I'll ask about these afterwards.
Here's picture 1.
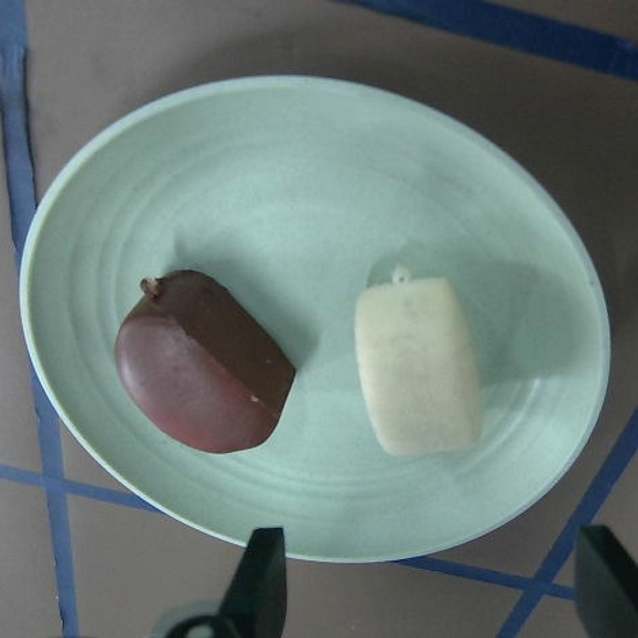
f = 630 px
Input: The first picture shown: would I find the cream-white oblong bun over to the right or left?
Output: right
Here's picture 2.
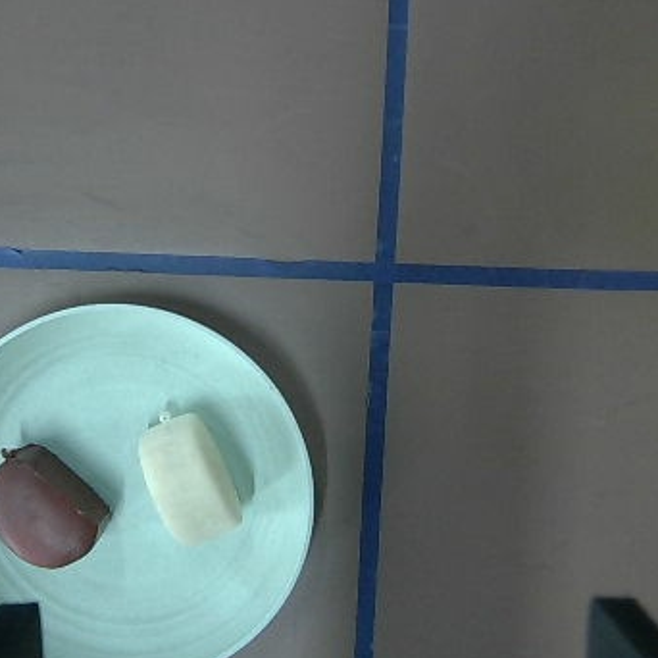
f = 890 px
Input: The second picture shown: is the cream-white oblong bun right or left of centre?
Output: left
